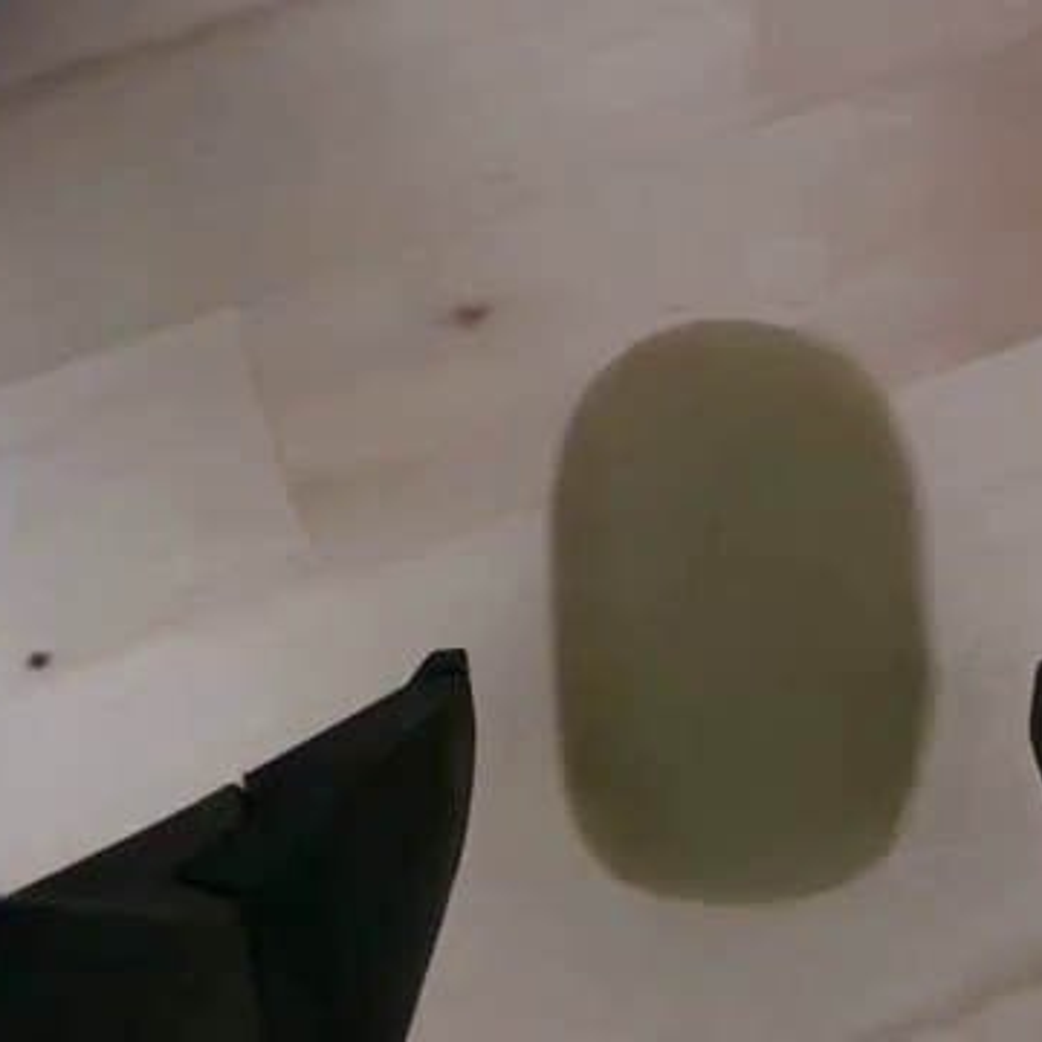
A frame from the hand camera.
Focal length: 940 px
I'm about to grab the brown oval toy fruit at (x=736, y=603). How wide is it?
About 2.3 in, judging by the image.
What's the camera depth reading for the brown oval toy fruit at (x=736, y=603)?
Roughly 5.7 in from the viewpoint.
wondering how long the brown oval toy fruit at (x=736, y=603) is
3.6 in end to end.
